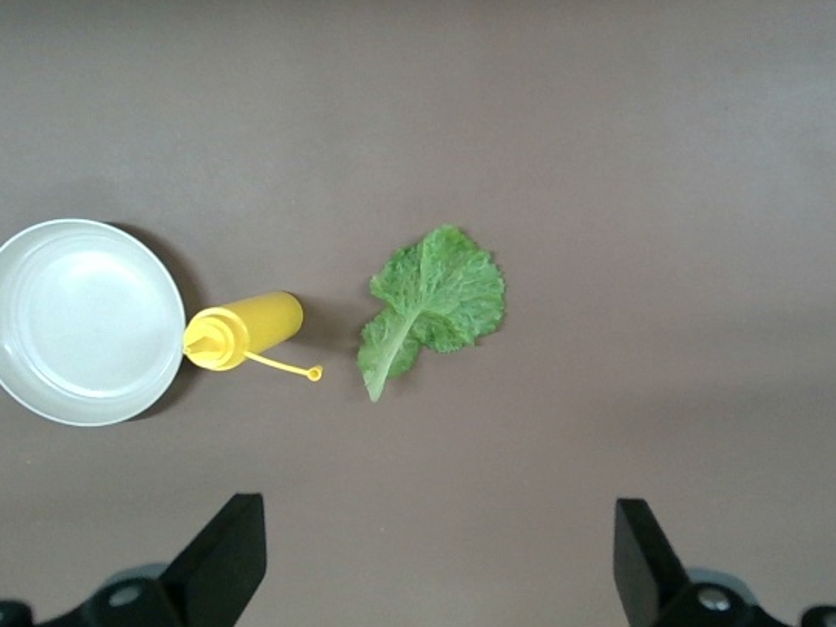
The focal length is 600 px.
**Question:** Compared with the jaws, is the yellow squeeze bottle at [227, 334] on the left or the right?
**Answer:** My answer: left.

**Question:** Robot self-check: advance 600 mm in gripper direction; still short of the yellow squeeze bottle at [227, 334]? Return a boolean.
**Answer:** False

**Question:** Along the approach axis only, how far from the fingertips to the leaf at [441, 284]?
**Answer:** Something like 40.0 cm.

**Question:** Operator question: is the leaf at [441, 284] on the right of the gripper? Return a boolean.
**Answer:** False

